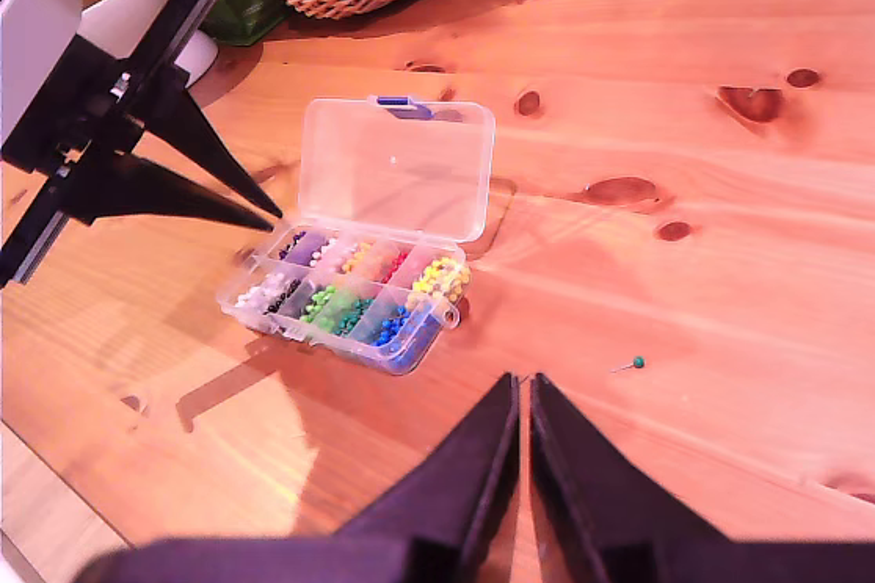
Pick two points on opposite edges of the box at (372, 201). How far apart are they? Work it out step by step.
Physical size ≈ 12.8 cm
Endpoints: (326, 347), (406, 98)
Size in pixels = √((406 - 326)² + (347 - 98)²) = 262 px
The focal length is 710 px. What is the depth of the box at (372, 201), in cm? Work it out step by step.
Distance = focal length · physical size / size in pixels = 710 · 12.8 / 262 = 34.7 cm
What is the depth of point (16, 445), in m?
0.365
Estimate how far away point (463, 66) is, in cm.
47.7
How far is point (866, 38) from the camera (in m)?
0.346
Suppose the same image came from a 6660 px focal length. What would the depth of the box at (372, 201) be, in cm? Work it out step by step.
Distance = focal length · physical size / size in pixels = 6660 · 12.8 / 262 = 325.4 cm
